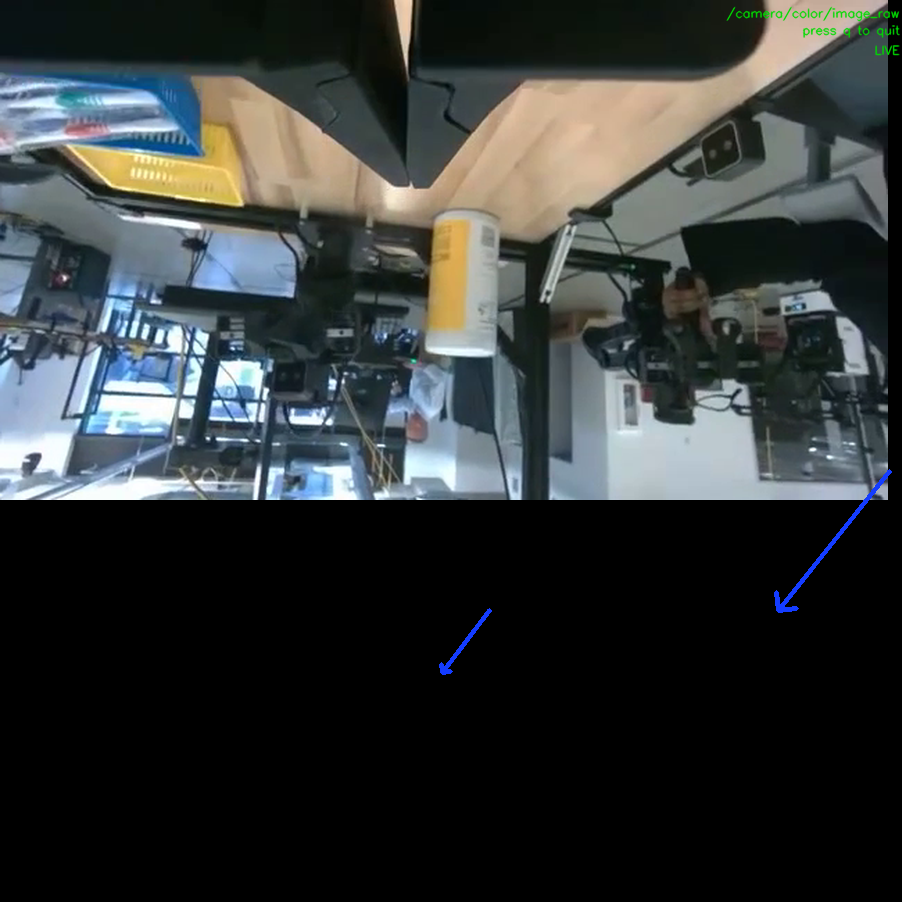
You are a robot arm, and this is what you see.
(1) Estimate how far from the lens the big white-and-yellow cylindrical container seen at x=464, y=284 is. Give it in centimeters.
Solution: 65.7 centimeters
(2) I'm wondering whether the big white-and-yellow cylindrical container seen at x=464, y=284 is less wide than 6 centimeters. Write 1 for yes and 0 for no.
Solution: 0
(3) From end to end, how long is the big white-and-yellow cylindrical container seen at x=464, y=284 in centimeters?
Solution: 21.6 centimeters
